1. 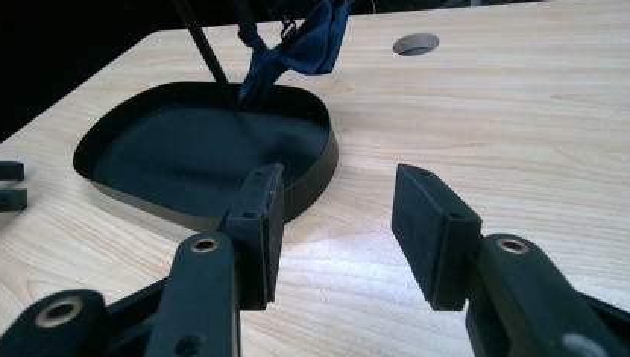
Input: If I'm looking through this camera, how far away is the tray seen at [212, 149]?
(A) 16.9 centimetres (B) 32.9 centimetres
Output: B
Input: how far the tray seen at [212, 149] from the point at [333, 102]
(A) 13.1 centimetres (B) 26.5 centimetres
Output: A
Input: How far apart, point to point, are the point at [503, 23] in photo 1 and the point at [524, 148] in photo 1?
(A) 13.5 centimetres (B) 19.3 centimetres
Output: B
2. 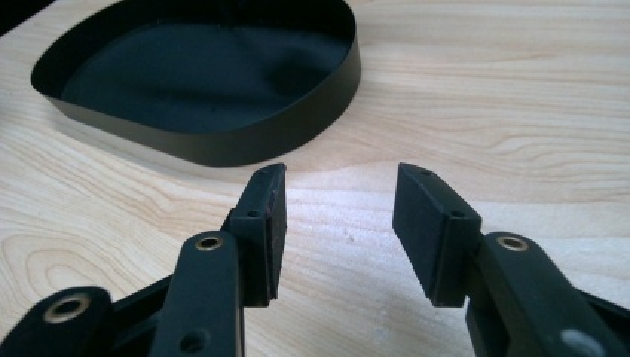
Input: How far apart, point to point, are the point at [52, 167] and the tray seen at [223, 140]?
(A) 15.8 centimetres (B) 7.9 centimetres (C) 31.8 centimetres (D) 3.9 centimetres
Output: A
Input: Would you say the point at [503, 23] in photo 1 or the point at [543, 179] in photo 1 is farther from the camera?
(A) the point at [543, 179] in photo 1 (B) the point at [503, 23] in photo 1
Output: B
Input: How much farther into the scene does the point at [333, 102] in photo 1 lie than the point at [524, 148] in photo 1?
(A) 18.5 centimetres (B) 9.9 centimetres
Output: B
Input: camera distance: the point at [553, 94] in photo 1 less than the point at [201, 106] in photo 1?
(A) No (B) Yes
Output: B
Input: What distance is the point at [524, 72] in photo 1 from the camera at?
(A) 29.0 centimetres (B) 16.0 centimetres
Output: A
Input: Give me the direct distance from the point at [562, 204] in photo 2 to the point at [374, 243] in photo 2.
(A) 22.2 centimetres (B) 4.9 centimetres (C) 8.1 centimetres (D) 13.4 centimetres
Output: C
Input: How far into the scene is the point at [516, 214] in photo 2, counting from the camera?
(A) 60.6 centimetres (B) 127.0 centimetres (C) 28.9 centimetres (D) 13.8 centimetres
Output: D
